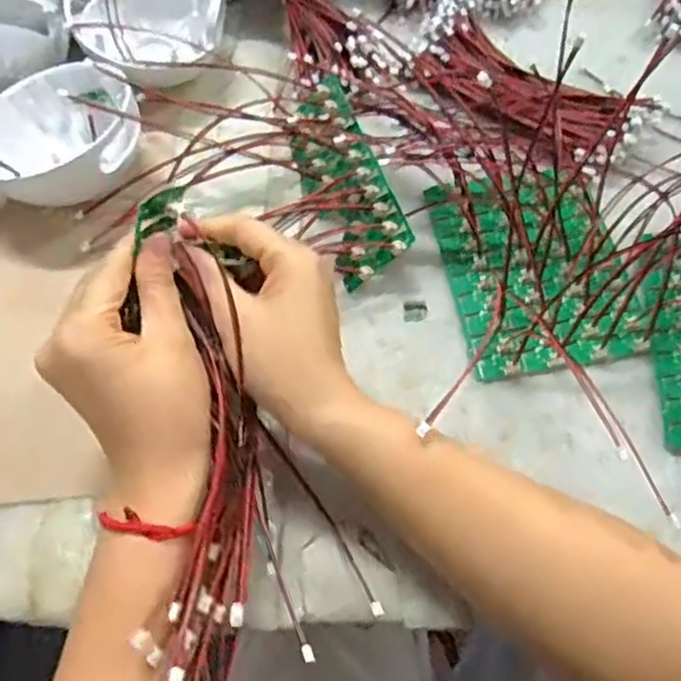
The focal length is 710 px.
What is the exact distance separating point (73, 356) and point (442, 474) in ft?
0.61

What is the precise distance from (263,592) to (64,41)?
0.43 metres

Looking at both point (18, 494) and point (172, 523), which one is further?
point (18, 494)

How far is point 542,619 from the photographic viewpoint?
33.7 centimetres

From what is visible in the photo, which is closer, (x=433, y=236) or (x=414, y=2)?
(x=433, y=236)

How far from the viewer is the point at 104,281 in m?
0.36

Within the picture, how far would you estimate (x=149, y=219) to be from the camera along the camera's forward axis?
1.224 feet

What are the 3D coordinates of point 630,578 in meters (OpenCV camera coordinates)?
(0.138, 0.112, 0.330)

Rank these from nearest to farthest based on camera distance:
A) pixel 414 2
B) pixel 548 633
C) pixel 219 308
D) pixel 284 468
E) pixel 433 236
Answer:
pixel 548 633 < pixel 219 308 < pixel 284 468 < pixel 433 236 < pixel 414 2

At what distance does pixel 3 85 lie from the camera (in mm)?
527

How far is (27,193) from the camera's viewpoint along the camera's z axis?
20.28 inches

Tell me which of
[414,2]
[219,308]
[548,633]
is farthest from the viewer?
[414,2]

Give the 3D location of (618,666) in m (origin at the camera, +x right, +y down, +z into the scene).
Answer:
(0.128, 0.149, 0.323)

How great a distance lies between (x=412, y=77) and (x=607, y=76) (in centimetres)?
19.4

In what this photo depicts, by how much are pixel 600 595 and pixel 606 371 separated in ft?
0.57

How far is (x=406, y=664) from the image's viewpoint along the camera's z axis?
2.031 ft

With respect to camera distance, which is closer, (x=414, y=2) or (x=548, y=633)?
(x=548, y=633)

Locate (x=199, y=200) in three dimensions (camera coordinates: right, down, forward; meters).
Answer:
(-0.101, -0.102, 0.524)

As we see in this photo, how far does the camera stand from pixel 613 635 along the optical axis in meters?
0.32

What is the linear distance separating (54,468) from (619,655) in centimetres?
32.8

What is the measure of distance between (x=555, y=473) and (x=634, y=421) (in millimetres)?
67

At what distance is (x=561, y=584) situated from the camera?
33.4 cm

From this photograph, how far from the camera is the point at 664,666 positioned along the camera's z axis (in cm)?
31.5
